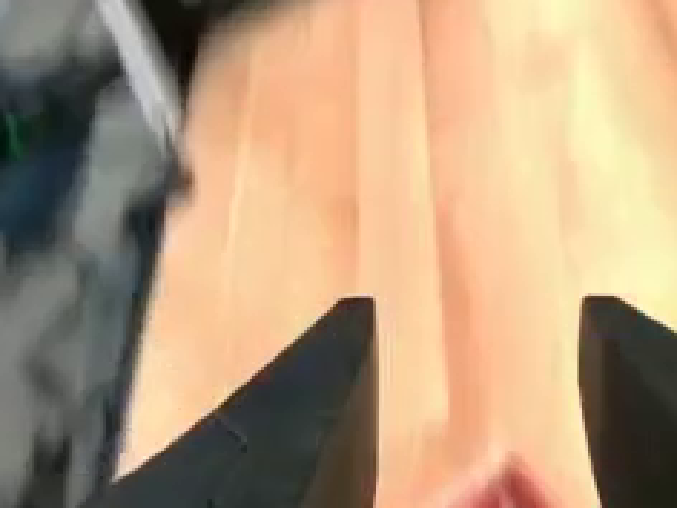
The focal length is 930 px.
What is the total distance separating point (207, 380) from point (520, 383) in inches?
6.98

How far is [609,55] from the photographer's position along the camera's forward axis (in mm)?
435

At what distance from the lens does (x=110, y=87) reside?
0.754m

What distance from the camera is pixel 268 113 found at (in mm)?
597

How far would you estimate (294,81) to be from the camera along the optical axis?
59.9 cm

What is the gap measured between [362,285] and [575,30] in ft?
0.557

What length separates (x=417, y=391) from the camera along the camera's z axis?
38.8cm

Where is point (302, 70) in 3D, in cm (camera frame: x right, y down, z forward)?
(-2.2, -12.1, 60.5)

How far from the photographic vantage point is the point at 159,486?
66 mm

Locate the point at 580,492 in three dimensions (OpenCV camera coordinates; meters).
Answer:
(0.083, 0.080, 0.317)

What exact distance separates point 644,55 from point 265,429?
0.392 metres

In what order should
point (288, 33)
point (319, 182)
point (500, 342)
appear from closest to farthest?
point (500, 342)
point (319, 182)
point (288, 33)

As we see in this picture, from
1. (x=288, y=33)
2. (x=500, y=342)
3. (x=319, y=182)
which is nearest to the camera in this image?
(x=500, y=342)

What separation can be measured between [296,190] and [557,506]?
0.258m

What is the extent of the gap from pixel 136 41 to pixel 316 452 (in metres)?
0.625

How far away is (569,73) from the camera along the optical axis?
0.445 metres

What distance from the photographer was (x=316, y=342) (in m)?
0.093

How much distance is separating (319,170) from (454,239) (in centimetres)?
12.4

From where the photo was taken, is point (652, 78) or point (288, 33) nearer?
point (652, 78)

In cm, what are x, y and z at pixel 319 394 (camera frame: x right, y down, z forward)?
(-0.1, 1.2, 8.0)

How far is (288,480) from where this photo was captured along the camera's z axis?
0.217 feet
